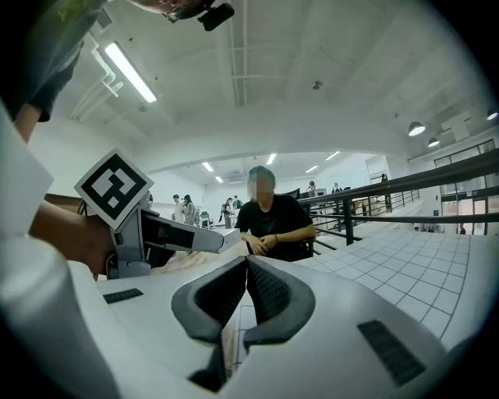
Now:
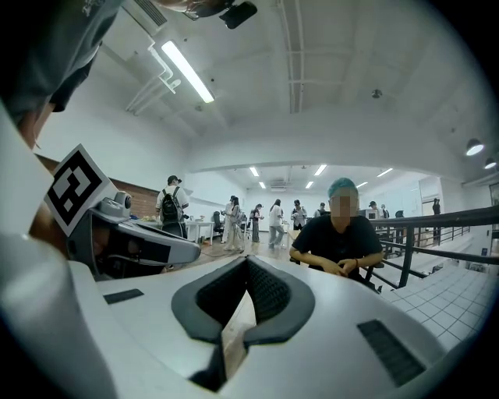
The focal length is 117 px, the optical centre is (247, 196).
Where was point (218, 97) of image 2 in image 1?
[161, 96]
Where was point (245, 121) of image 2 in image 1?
[191, 117]
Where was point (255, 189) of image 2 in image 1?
[212, 184]
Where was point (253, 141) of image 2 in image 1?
[200, 137]
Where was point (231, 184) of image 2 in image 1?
[186, 182]
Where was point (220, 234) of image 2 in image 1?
hidden
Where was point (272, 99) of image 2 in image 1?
[217, 94]
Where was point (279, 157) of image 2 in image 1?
[227, 151]
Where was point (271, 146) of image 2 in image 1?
[218, 141]
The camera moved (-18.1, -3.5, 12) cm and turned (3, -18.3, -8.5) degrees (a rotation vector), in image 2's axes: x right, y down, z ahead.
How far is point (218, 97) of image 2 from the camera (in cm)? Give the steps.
Match in image 1: (161, 96)
Lens distortion: too large to triangulate
Estimated depth ≈ 198.2 cm
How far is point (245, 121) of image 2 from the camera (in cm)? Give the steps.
Match in image 1: (191, 117)
Lens distortion: too large to triangulate
Estimated depth ≈ 258.5 cm
